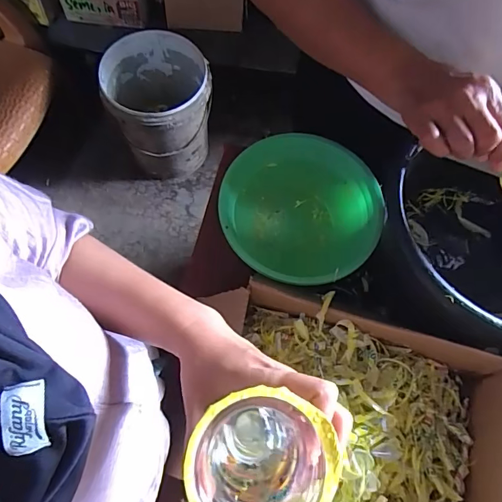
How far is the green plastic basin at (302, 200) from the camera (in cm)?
62.5
